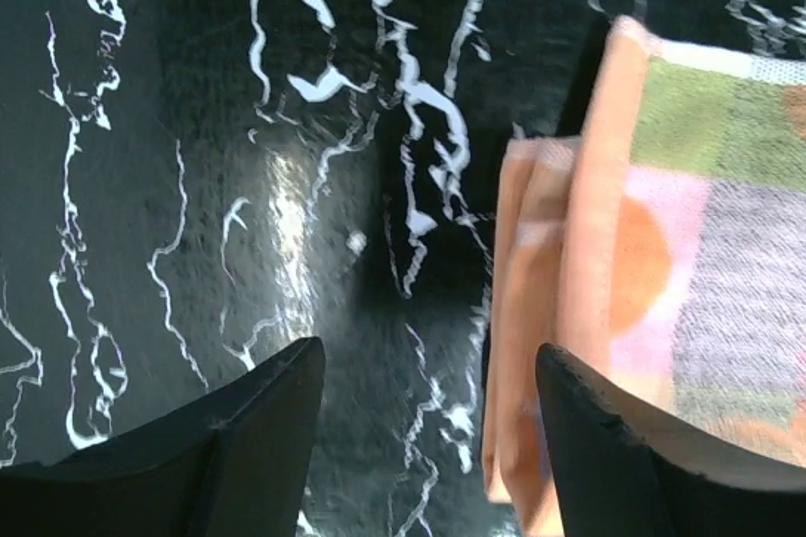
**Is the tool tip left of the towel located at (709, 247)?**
Yes

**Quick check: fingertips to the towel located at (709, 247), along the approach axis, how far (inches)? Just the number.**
1.7

